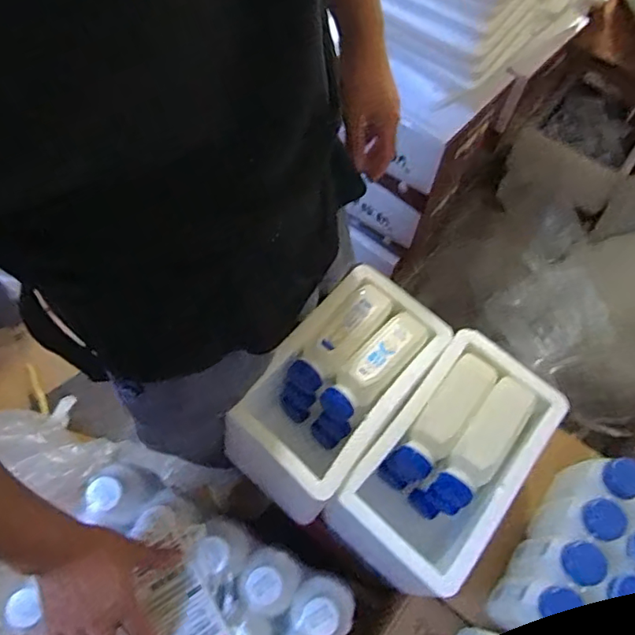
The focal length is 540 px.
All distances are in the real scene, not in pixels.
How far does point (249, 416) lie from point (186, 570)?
0.600 ft

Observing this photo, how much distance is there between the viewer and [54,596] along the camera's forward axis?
48.4 cm

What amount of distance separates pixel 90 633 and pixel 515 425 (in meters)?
0.469

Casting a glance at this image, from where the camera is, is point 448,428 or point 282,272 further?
point 448,428

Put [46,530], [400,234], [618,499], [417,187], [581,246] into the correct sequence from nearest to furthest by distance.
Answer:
1. [46,530]
2. [618,499]
3. [417,187]
4. [400,234]
5. [581,246]

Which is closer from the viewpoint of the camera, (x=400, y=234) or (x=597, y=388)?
(x=400, y=234)

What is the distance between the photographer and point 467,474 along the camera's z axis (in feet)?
1.859

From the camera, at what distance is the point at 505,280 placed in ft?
3.835

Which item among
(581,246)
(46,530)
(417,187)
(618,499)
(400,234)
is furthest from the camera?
(581,246)

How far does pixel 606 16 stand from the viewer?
100.6cm

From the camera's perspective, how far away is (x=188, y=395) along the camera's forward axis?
476mm

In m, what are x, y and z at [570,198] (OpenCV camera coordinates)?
(0.571, -0.267, 1.220)

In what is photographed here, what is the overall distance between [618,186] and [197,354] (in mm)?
1136

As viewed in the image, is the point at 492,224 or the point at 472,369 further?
the point at 492,224

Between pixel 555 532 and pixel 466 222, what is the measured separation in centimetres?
82.0

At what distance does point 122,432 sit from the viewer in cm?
125.8

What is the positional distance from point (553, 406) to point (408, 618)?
302mm

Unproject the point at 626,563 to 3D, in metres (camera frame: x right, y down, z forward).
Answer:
(0.299, 0.238, 0.523)

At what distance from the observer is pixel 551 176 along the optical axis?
48.82 inches

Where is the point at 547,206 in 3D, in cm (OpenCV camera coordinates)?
(51.4, -24.9, 120.7)

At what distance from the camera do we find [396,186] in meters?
0.920

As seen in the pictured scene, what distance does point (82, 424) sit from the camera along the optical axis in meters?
1.239

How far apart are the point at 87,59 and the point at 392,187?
26.28 inches
